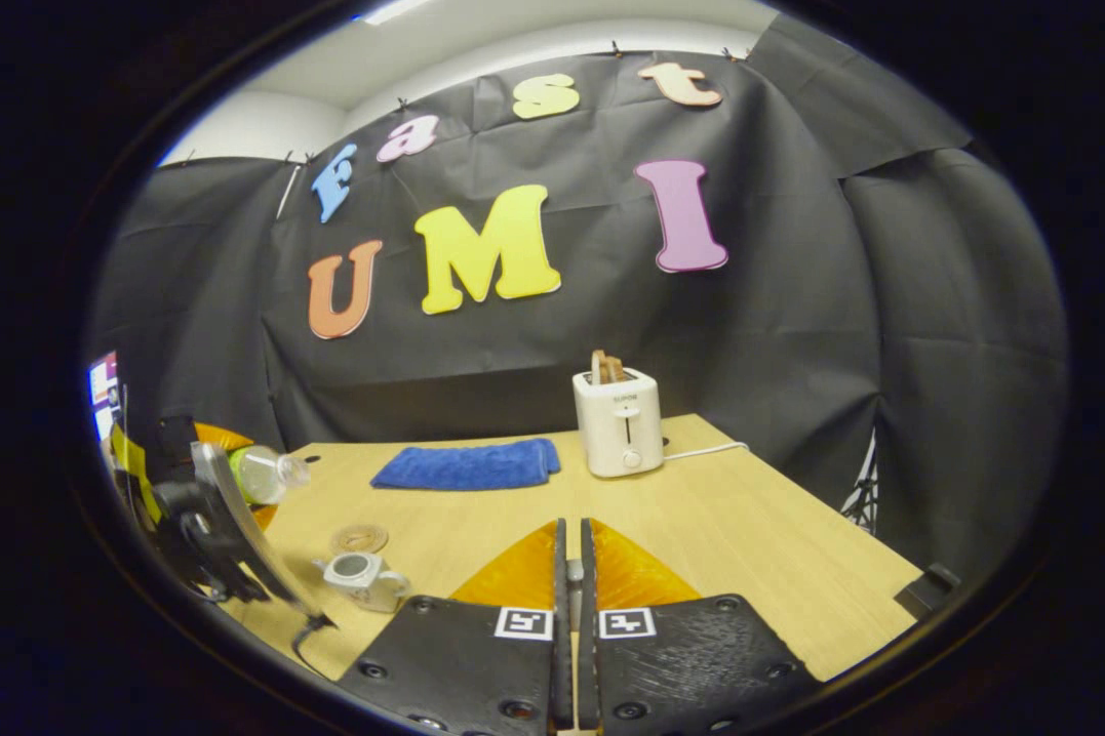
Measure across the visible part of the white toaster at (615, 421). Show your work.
True size ~ 12.2 cm
Endpoints: (579, 426), (660, 417)
Size in pixels = sqrt((660 - 579)**2 + (426 - 417)**2) = 81 px
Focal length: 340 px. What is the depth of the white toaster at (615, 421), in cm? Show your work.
Distance = focal length * true size / size in pixels = 340 * 12.2 / 81 = 51.2 cm
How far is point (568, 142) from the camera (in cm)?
57.5
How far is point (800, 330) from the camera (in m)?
0.56
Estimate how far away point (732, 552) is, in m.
0.27
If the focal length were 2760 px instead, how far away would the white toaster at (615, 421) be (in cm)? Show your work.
Distance = focal length * true size / size in pixels = 2760 * 12.2 / 81 = 415.7 cm
